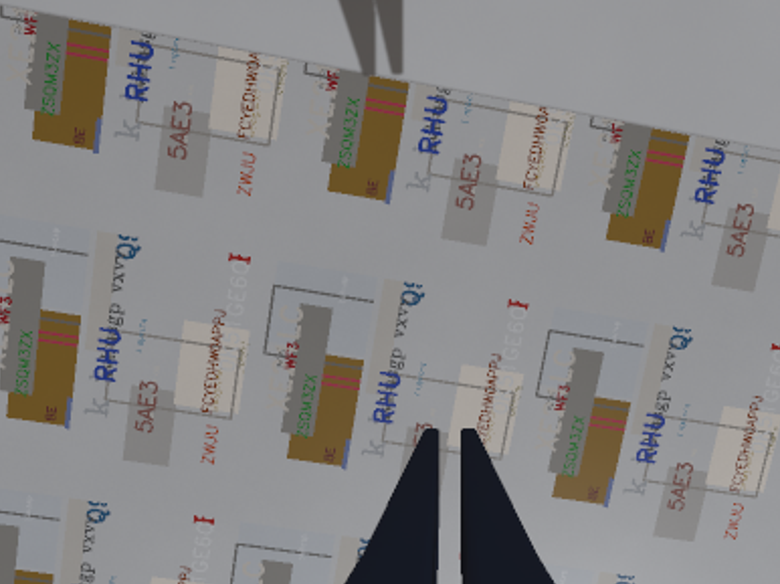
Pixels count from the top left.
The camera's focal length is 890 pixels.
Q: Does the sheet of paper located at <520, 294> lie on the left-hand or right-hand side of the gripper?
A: Right.
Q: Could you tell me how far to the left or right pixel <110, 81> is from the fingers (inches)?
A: Left 3.2 in.
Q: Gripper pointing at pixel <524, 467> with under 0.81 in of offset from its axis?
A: No.
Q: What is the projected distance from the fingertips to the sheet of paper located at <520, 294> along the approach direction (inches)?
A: 2.8 in.
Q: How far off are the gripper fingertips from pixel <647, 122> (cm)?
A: 10.8 cm.
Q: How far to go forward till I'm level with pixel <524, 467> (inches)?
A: 2.8 in.
